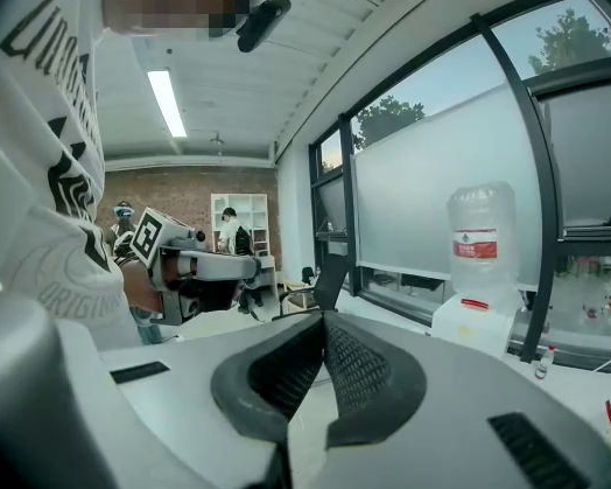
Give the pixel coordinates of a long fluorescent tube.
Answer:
[166, 102]

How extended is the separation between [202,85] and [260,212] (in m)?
2.220

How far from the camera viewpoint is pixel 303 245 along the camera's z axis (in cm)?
274.0

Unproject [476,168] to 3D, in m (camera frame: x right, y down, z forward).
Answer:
(1.052, -0.451, 0.737)

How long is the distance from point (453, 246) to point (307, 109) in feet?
7.384

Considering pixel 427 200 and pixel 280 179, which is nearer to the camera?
pixel 427 200

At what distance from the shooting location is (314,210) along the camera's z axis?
273.1 centimetres

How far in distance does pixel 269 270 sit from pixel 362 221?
76.54 inches

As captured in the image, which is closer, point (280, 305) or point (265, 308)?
point (280, 305)

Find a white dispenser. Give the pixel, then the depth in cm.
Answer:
[483,235], 41.6 cm

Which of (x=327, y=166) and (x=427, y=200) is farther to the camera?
(x=327, y=166)

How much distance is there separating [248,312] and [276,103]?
2950 mm

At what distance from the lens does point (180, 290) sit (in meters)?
0.236

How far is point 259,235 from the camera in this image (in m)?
3.293

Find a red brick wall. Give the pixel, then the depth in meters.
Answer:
(181,189), 2.841 meters

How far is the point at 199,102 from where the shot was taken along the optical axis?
1643 mm

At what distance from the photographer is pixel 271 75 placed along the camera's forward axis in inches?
55.18

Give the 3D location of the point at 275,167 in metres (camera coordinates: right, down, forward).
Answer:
(-0.638, -1.578, 3.429)

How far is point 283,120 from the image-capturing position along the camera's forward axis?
2296 millimetres

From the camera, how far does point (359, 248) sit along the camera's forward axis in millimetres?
1941
